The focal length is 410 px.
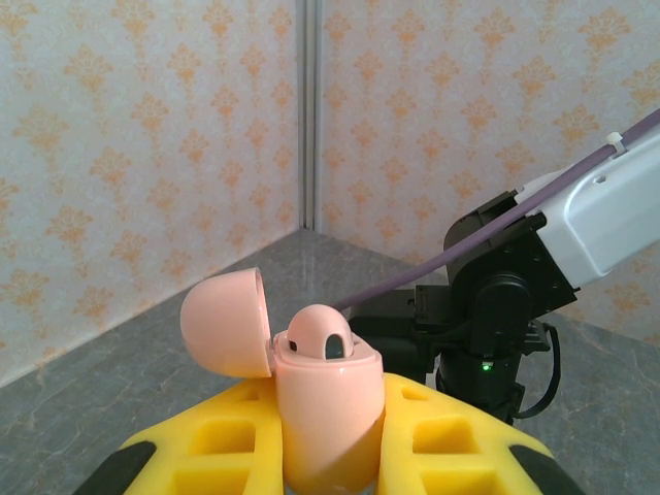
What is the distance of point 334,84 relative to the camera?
794mm

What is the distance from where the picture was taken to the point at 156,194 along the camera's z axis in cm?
62.7

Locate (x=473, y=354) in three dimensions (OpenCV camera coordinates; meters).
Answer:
(0.100, 0.071, 0.270)

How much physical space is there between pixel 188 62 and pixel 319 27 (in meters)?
0.284

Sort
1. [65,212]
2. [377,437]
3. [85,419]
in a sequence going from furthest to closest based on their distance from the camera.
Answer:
[65,212] > [85,419] > [377,437]

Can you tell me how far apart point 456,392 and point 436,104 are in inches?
21.20

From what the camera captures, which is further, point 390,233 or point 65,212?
point 390,233

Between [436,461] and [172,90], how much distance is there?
0.652 m

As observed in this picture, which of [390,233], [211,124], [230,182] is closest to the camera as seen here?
[211,124]

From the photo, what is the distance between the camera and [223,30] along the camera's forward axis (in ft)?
2.094

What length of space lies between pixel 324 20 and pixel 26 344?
2.349 ft

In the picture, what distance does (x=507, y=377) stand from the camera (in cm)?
28.4

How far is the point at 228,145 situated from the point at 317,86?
0.231 m

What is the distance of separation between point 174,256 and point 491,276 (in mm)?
571

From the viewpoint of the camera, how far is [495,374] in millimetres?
280

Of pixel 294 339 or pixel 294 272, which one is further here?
pixel 294 272

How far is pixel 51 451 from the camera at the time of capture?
418mm

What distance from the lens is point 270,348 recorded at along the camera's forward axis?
76 millimetres

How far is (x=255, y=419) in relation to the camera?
6.8 centimetres

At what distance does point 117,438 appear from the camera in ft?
1.417

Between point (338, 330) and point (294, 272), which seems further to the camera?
point (294, 272)

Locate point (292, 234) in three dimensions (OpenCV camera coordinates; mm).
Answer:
(-71, -30, 887)

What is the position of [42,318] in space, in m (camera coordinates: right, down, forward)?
(-0.377, 0.093, 0.536)
